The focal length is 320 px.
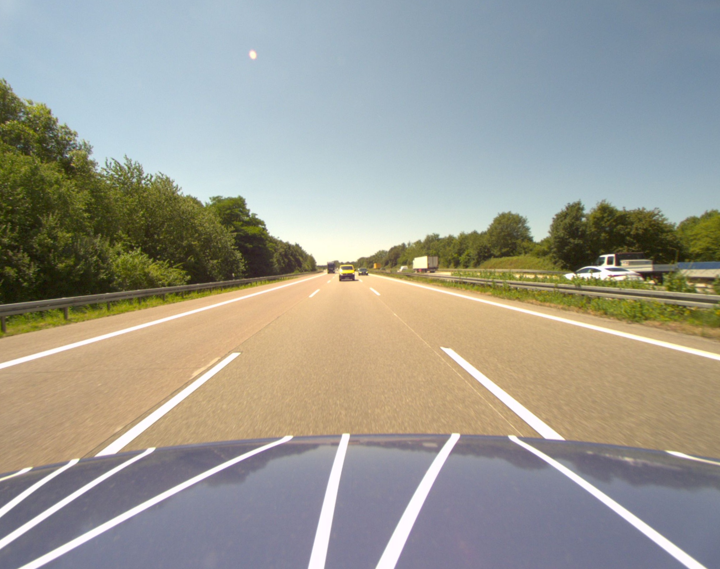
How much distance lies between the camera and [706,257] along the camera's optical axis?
48959 millimetres

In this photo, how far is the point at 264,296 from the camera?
19.7 metres

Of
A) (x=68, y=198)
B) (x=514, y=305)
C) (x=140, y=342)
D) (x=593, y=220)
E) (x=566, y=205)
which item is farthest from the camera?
(x=566, y=205)

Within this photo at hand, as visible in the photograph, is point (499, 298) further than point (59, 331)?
Yes

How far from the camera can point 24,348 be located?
7297mm

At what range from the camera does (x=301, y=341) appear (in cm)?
742

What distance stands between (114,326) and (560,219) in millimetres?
65003

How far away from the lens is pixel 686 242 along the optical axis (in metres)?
50.5

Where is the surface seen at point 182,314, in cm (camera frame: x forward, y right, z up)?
(1258, -706, -116)

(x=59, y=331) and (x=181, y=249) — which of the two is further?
(x=181, y=249)

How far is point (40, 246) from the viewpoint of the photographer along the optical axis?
15049 mm

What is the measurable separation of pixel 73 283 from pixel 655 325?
2297 cm

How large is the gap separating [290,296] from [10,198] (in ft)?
51.5

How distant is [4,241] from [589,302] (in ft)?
78.6

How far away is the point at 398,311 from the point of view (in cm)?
1191

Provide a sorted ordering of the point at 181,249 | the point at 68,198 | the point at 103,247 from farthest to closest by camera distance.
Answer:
the point at 181,249 → the point at 103,247 → the point at 68,198

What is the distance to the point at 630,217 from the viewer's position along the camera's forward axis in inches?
2094

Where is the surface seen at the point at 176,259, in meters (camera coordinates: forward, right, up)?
(26.97, -15.80, 2.14)

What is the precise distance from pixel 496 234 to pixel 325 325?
72428 mm

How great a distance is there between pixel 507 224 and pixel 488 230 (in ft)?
15.4

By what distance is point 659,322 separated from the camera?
8.29 meters

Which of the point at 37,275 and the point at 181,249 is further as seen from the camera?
the point at 181,249

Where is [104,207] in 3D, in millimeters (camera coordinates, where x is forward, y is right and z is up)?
(23829, -19696, 5880)
